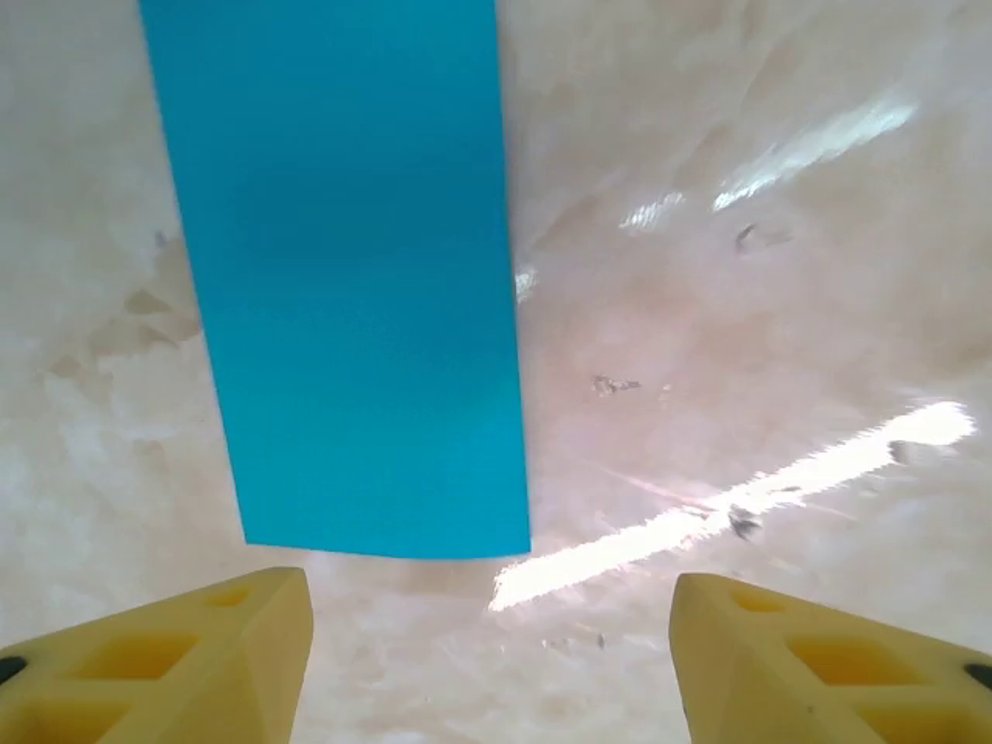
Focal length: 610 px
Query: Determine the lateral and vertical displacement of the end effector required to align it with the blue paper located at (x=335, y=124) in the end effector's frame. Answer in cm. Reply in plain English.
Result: The sideways and vertical offset from the gripper's axis to the blue paper located at (x=335, y=124) is 4.2 cm left and 6.1 cm up.
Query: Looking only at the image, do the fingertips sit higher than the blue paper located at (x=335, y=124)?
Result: No.
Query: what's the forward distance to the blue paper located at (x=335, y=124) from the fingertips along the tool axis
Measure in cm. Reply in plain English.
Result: Measured along the approach axis, the fingertips are short of the blue paper located at (x=335, y=124) by 10.8 cm.
